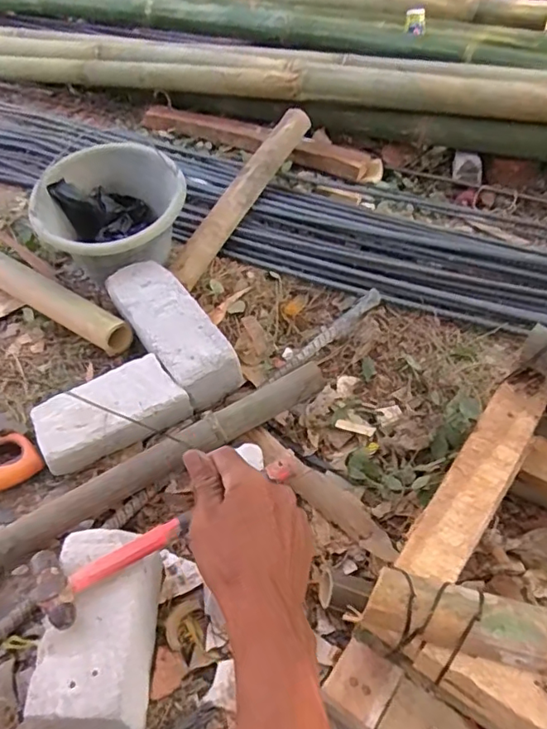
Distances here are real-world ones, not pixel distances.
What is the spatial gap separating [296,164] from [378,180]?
7.16 inches

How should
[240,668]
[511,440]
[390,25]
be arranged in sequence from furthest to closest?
[390,25], [511,440], [240,668]

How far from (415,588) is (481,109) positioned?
969 millimetres

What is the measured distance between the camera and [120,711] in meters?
0.497

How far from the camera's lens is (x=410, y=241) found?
1.096m

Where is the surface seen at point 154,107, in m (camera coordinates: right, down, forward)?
(-0.313, -0.665, 1.470)

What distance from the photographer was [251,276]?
104.2 cm

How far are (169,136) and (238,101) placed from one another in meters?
0.192

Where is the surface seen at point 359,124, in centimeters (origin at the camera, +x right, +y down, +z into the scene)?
(18.4, -52.1, 126.6)

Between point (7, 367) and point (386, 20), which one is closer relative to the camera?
point (7, 367)

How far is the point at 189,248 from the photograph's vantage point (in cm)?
103.8

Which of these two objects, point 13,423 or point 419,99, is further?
point 419,99

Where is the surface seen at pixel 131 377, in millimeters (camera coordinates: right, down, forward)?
(-210, 19, 805)

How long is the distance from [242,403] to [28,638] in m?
0.401

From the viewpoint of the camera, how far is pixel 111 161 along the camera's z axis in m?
0.992

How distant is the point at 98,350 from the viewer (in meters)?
0.920

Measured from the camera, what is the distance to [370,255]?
3.536 feet

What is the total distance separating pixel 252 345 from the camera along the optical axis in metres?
0.905

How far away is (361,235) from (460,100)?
31.1 cm

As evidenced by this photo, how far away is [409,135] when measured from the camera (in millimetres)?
1225

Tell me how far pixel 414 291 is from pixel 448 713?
664 millimetres

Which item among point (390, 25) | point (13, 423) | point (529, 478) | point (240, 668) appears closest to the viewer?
point (240, 668)

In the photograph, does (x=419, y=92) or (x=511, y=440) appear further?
(x=419, y=92)
